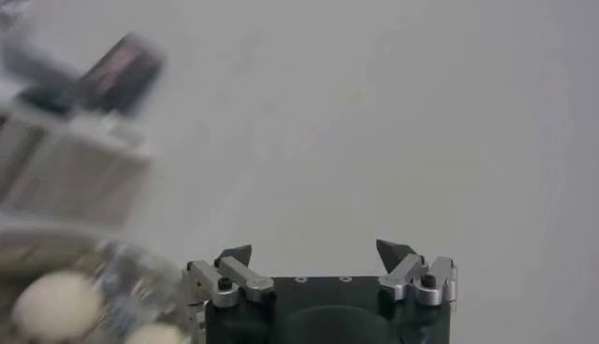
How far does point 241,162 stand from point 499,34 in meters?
0.542

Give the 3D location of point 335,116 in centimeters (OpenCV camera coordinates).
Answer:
(6.7, -12.2, 61.5)

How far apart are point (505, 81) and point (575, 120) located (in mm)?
106

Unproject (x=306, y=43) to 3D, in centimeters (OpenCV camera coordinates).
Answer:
(1.1, -31.6, 72.5)

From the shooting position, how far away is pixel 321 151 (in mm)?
603

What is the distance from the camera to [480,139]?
0.465 m

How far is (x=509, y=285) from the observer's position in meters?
0.400

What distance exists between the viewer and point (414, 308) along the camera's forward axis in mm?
147

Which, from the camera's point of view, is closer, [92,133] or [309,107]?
[309,107]

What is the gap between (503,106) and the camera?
46.6cm

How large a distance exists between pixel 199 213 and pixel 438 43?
60.5 cm

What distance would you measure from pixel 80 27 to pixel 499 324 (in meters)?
1.437

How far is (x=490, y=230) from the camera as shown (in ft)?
1.404

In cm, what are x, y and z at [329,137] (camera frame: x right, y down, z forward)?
(5.5, -7.8, 60.4)

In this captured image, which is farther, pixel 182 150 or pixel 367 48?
pixel 182 150

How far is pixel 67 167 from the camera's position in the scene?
2.646ft

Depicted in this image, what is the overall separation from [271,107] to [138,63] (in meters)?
0.653

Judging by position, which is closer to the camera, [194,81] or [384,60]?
[384,60]

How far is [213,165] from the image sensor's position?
0.743 m

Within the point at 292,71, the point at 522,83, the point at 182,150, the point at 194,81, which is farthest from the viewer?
the point at 194,81

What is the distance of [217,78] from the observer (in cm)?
85.4

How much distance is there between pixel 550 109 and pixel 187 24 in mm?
1049

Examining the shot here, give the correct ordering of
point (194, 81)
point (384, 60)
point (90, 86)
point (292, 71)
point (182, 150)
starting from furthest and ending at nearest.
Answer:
point (90, 86) → point (194, 81) → point (182, 150) → point (292, 71) → point (384, 60)
